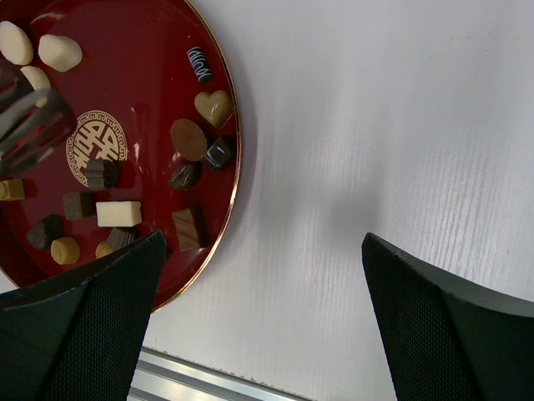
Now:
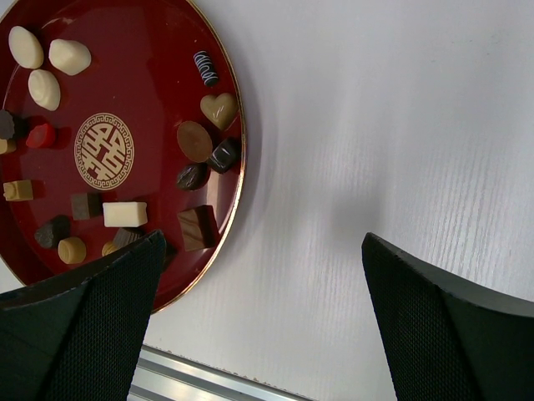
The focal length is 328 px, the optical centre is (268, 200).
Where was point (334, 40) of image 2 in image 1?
[330, 36]
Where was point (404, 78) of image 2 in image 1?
[401, 74]
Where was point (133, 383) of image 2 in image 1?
[132, 384]
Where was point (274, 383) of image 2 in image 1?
[272, 383]
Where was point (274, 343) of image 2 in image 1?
[270, 343]
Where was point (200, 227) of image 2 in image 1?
[195, 227]
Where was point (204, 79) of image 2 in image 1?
[197, 76]
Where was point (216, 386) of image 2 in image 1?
[213, 386]
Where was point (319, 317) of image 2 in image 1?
[316, 317]
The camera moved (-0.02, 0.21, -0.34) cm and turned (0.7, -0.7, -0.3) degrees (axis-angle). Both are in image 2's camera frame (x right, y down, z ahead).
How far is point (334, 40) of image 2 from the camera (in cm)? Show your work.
In image 1: (330, 36)
Lens distortion: small
Without the rotation = (330, 36) rotated by (-0.7, 0.7, 0.3) degrees = (335, 41)
Disparity in x = 335 − 334 = 1 px, too small to triangulate
Estimated depth ≈ 23.0 cm
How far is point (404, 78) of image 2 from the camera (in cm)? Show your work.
In image 1: (401, 74)
Lens distortion: small
Without the rotation = (401, 74) rotated by (-0.7, 0.7, 0.3) degrees = (406, 79)
Disparity in x = 406 − 404 = 2 px, too small to triangulate
Estimated depth ≈ 21.8 cm
